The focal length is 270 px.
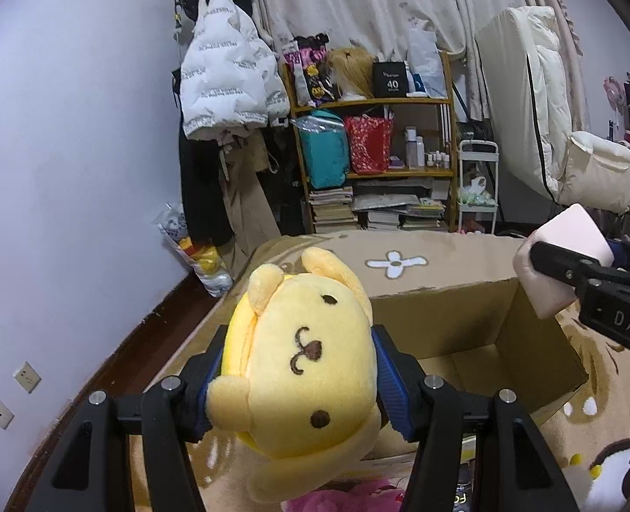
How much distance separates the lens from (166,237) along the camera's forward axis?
1.02 meters

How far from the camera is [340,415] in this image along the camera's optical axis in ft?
0.25

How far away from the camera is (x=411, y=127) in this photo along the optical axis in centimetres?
105.9

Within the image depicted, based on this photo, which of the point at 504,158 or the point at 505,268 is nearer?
the point at 505,268

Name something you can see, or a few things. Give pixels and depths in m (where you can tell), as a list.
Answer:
- yellow dog plush (301, 369): 0.083 m
- pink plush (340, 511)
- white plush (604, 481)
- open cardboard box (522, 338): 0.219 m

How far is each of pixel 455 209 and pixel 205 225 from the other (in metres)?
1.09

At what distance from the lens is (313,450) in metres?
0.07

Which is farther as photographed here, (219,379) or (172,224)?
(172,224)

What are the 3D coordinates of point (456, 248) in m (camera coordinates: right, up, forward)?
(0.293, 0.018, 0.500)

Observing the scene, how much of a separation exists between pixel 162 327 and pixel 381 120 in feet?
4.35

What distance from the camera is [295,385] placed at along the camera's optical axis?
3.12 inches

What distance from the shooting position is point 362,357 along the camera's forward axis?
0.09 meters

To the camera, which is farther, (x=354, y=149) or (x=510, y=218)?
(x=510, y=218)

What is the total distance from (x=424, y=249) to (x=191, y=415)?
0.52 m

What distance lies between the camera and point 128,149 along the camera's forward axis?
0.85 m

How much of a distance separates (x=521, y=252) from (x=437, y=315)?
13.1 cm

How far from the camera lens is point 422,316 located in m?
0.25

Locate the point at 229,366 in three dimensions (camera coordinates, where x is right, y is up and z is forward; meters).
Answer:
(-0.030, -0.040, 0.086)
